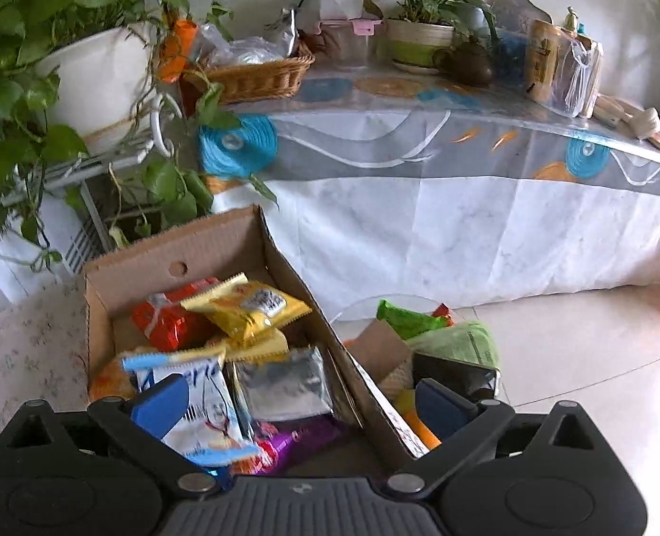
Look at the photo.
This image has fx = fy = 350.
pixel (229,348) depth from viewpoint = 0.232 m
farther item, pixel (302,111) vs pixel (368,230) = pixel (368,230)
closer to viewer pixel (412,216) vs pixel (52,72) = pixel (52,72)
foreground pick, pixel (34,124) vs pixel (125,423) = pixel (125,423)
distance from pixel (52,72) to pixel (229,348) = 0.354 m
